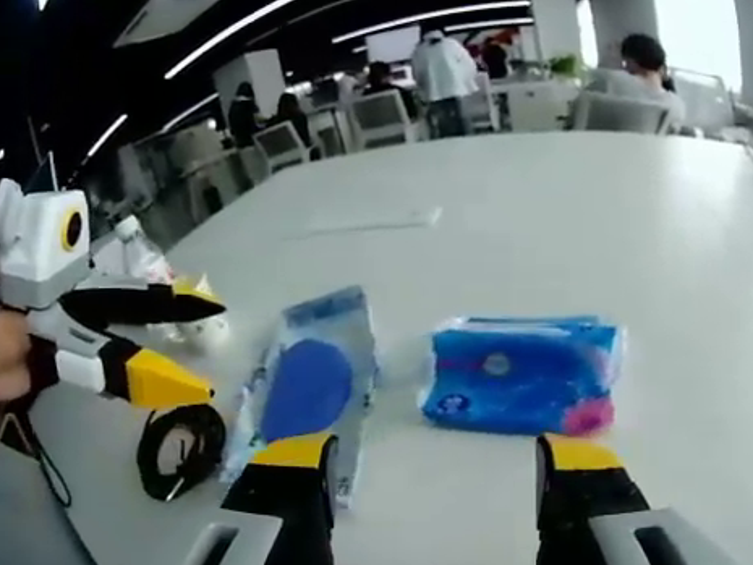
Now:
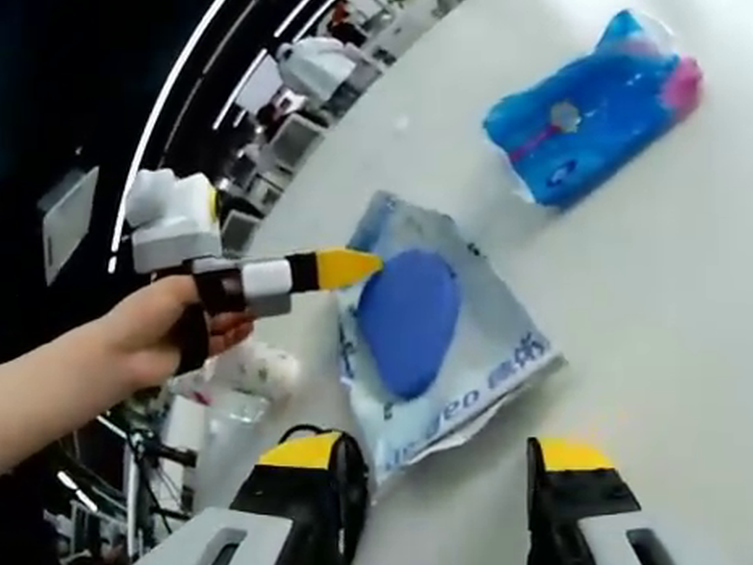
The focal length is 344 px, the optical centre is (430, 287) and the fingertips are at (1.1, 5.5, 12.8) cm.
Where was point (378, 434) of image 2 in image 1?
[239, 448]
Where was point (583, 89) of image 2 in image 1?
[524, 358]
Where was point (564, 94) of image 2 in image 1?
[504, 351]
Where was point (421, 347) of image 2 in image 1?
[293, 422]
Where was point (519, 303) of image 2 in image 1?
[356, 458]
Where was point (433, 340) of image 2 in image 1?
[304, 425]
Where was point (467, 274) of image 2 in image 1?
[351, 407]
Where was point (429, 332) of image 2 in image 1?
[306, 419]
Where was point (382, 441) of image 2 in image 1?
[238, 455]
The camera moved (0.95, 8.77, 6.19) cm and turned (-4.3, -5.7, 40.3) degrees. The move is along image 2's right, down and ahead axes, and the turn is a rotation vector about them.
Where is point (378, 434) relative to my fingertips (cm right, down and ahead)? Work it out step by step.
In image 1: (239, 448)
Lens distortion: too large to triangulate
Estimated depth: about 16.8 cm
Right of the camera: about -2.8 cm
Down from the camera: about 7.7 cm
Offset = (right, down, depth) - fingertips = (-2.8, 7.7, 16.8) - (1.1, 5.5, 12.8) = (-3.9, 2.2, 4.0) cm
Between the fingers? no
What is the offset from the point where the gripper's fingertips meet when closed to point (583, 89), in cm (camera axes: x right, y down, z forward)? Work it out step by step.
In image 1: (524, 358)
Lens distortion: too large to triangulate
Estimated depth: about 16.3 cm
Right of the camera: about 9.0 cm
Down from the camera: about -11.7 cm
Offset = (right, down, depth) - fingertips = (9.0, -11.7, 16.3) - (1.1, 5.5, 12.8) = (7.9, -17.2, 3.5) cm
Between the fingers? no
